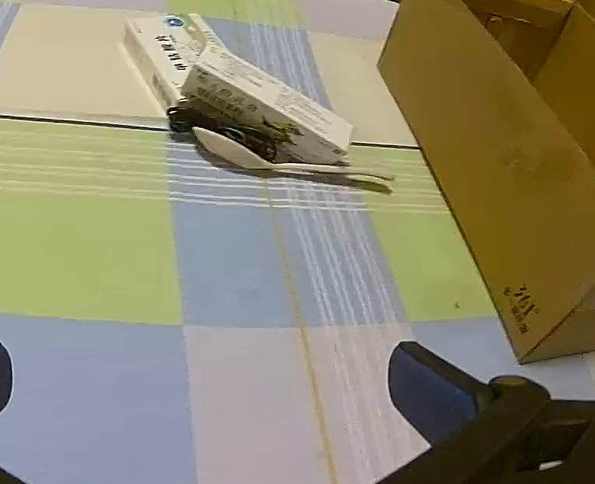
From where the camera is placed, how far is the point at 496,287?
1.317ft

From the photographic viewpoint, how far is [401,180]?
1.530 feet

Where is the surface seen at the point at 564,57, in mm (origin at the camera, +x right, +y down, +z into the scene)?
(306, -197, 578)

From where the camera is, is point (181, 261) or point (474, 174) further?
point (474, 174)

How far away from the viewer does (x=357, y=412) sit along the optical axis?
0.317 metres

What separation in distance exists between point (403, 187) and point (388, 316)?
5.16 inches

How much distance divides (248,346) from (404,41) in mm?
336

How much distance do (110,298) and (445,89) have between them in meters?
0.309

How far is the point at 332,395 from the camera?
0.320 m

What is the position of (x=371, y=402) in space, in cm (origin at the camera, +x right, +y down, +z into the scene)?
(4.4, 9.2, 32.4)

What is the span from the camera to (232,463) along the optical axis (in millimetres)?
276

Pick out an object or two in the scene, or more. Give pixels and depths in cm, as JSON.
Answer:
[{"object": "white plastic spoon", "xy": [228, 150], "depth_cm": 40.5}, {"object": "bench", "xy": [57, 247], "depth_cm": 32.7}]

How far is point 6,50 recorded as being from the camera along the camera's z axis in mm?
428

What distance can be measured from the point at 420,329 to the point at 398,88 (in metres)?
0.256

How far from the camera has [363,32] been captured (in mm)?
616

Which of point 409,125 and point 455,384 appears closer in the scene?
point 455,384

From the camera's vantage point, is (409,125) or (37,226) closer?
(37,226)

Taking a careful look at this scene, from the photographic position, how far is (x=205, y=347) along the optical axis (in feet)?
1.033
